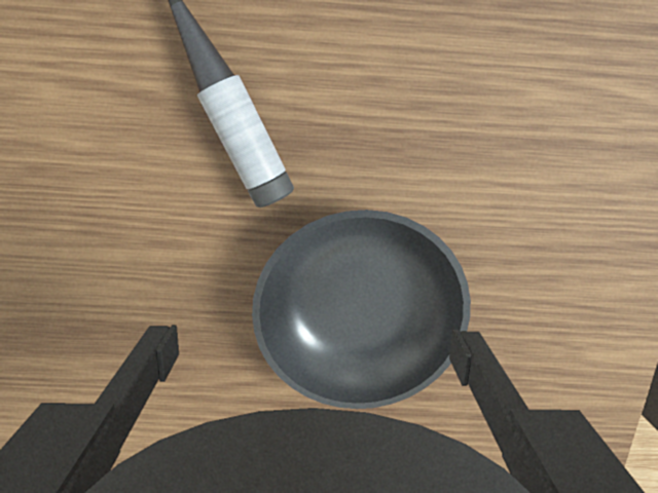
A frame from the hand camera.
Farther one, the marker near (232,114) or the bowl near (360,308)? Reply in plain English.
Of the marker near (232,114) and the bowl near (360,308), the one sitting further away is the bowl.

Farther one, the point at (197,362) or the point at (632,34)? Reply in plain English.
Of the point at (197,362) and the point at (632,34), the one sitting further away is the point at (197,362).

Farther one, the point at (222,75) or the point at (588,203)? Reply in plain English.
Of the point at (222,75) and the point at (588,203), the one sitting further away is the point at (588,203).

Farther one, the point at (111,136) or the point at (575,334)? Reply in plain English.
Of the point at (111,136) and the point at (575,334), the one sitting further away is the point at (575,334).

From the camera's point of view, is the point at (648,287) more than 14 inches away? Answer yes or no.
No

